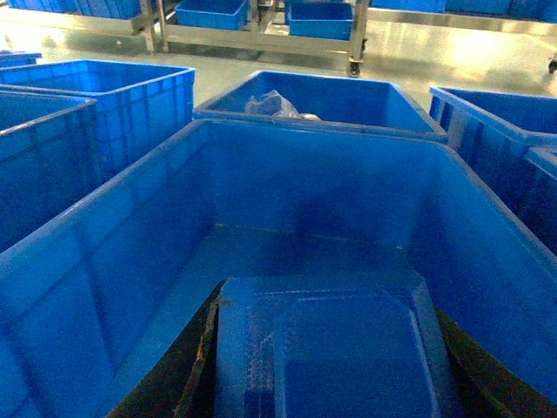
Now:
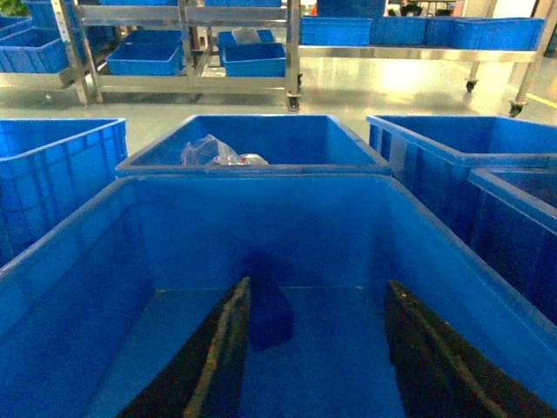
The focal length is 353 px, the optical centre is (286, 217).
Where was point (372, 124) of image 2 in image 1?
[435, 95]
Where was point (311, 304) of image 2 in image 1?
[352, 255]
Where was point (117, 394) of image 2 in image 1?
[182, 300]
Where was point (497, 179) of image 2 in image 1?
[555, 159]
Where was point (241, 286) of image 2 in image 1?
on the gripper
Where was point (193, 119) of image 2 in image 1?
[258, 74]
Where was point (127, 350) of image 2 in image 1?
[190, 268]
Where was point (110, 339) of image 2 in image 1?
[180, 255]
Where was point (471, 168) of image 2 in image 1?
[531, 146]
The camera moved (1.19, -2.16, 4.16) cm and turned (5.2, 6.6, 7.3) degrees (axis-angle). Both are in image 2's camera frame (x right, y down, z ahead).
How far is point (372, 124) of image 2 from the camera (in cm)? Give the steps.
In image 1: (435, 95)
Lens distortion: small
Corrected for the turn = (435, 95) rotated by (-5.2, -6.6, -7.3) degrees = (372, 120)
Parallax in y = 120 - 124 = -4 px, too small to triangulate
Depth ≈ 82.5 cm
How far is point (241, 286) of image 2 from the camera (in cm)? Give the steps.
In image 1: it moves with the camera, so can't triangulate
Depth ≈ 9.3 cm
